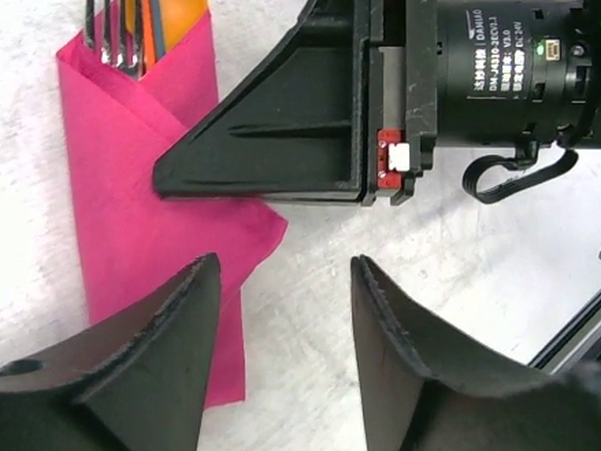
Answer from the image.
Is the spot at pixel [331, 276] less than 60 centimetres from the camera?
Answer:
yes
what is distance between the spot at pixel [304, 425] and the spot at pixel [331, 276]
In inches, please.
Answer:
It comes to 3.0 inches.
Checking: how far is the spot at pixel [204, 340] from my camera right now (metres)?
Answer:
Around 0.122 metres.
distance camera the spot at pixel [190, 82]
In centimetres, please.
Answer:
25.1 centimetres from the camera.
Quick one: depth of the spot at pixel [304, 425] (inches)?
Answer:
Looks like 10.6 inches.
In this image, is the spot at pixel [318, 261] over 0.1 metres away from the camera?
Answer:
yes
